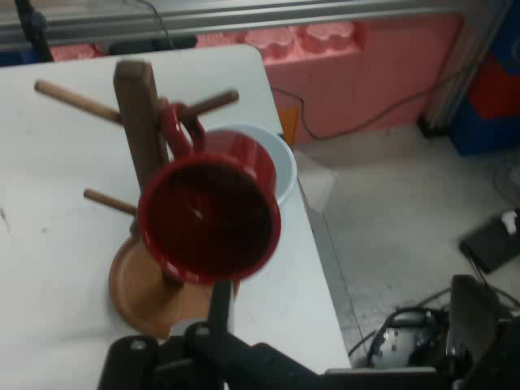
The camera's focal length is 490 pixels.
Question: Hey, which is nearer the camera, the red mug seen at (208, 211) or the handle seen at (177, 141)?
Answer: the handle

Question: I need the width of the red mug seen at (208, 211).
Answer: approx. 90 mm

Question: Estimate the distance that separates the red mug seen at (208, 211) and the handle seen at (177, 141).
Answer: approx. 113 mm

